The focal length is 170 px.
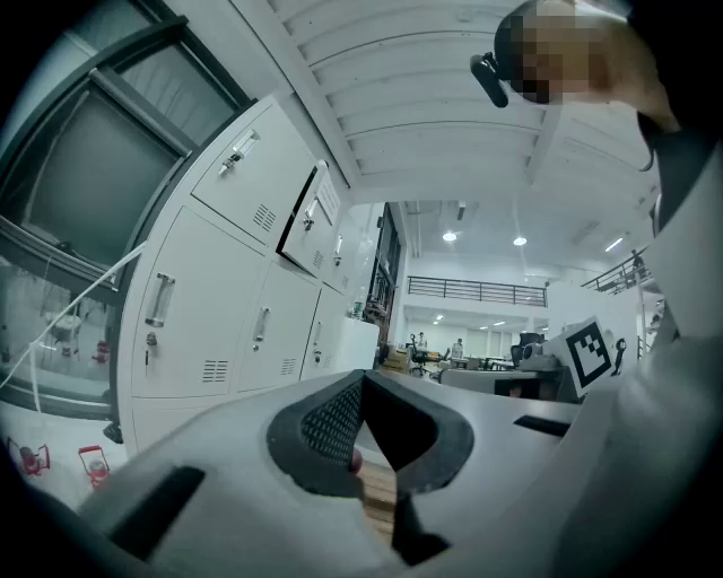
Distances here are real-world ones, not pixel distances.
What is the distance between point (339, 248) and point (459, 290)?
436.2 cm

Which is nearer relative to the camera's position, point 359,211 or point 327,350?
point 327,350

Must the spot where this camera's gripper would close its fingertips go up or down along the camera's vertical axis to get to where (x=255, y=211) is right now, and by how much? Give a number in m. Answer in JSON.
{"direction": "up", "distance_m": 0.264}

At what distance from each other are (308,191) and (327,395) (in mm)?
663

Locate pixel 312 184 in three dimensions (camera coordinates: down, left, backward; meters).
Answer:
(-0.384, 0.185, -0.582)

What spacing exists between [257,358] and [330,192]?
0.72 m

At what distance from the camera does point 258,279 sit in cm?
45.7

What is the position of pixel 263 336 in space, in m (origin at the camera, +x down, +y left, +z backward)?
(0.164, 0.307, -0.485)

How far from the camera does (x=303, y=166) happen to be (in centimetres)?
56.0

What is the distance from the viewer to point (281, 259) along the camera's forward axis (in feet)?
1.76

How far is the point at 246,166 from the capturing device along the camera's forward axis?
1.183 ft

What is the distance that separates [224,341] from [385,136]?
6.225ft

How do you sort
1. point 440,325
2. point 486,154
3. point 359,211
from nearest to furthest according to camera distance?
1. point 486,154
2. point 359,211
3. point 440,325

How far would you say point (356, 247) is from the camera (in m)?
1.07

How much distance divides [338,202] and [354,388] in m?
0.86

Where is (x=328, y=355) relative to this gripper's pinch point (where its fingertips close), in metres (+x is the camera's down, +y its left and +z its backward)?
(0.316, 0.181, -0.744)

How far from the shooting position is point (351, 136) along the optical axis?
1.34m

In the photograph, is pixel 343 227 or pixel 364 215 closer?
pixel 343 227

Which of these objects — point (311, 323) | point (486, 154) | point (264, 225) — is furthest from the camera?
point (486, 154)

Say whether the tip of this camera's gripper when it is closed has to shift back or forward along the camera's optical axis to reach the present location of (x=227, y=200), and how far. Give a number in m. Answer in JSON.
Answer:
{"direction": "forward", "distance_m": 0.228}

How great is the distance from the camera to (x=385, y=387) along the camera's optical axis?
0.277ft

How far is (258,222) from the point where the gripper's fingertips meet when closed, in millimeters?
504

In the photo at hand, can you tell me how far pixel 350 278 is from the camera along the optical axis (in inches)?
40.63

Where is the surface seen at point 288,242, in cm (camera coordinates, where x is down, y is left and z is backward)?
(-13.8, 23.1, -51.3)

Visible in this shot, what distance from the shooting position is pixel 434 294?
14.407 feet

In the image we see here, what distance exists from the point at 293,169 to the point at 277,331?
1.878ft

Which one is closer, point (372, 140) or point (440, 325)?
point (372, 140)
